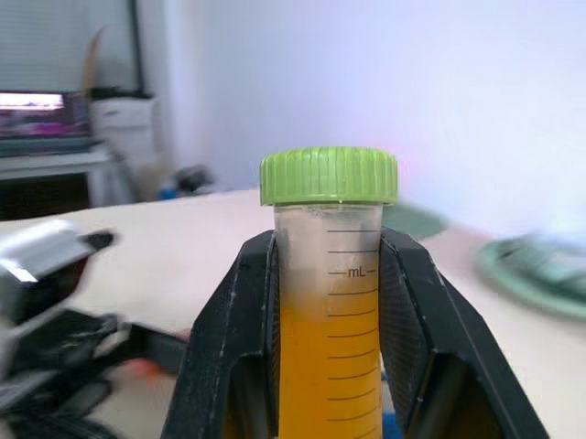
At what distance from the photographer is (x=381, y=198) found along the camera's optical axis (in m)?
0.087

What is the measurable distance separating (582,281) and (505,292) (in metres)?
0.078

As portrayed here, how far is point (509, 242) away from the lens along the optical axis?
50.3 centimetres

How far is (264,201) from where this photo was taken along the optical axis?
92mm

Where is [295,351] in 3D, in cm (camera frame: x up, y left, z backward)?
(-3.3, -0.2, -9.0)

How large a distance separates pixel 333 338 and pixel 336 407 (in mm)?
18

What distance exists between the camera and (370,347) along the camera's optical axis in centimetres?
9.1

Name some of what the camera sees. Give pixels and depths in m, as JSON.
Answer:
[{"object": "yellow test tube", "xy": [330, 367], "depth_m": 0.089}]

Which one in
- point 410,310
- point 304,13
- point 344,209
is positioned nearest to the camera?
point 410,310

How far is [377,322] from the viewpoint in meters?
0.091

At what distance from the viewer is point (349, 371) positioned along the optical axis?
0.294 ft

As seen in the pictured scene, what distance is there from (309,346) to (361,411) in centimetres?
2.3

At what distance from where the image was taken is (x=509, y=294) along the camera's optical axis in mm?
445

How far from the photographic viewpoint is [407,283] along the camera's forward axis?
7.2 centimetres

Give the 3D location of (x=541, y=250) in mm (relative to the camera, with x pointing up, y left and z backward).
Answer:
(-37, -302, -427)

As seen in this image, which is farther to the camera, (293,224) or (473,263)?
(473,263)

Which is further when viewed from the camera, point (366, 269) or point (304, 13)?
point (304, 13)

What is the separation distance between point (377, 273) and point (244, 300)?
3.8 cm
